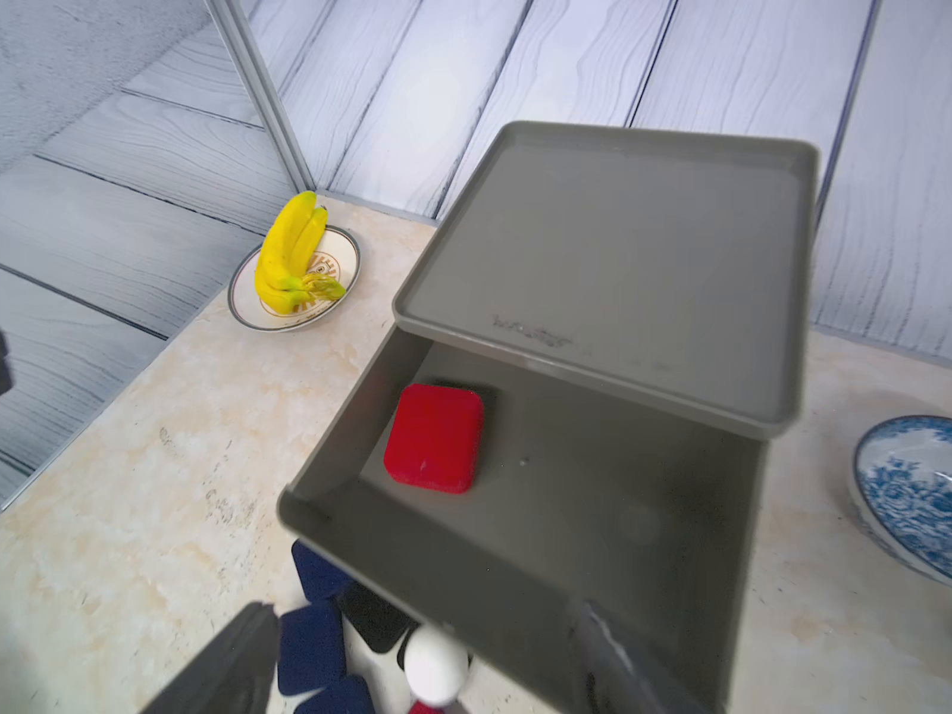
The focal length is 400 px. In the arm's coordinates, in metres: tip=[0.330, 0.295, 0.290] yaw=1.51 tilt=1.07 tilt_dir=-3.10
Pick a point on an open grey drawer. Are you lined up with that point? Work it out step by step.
Open grey drawer: at (476, 575)
Going straight down, the gripper lands at: (485, 650)
Error right in the image ≈ 0.005 m (as if seen from straight overhead; perspective puts the point's pixel left of the landing spot)
Error up in the image ≈ 0.027 m
Image right, in the arm's axes = (cos(yaw), sin(yaw)) = (cos(1.51), sin(1.51)) = (0.061, 0.998)
Image up, in the arm's axes = (-sin(yaw), cos(yaw)) = (-0.998, 0.061)
Move = error right · image right + error up · image up = 0.005 · (0.061, 0.998) + 0.027 · (-0.998, 0.061) = (-0.027, 0.007) m
New position = tip + move = (0.330, 0.295) + (-0.027, 0.007) = (0.303, 0.302) m
Distance to move = √((-0.027)² + 0.007²) = 0.028 m
Lined up (within 0.02 m)? 0.028 ≥ 0.02, so no
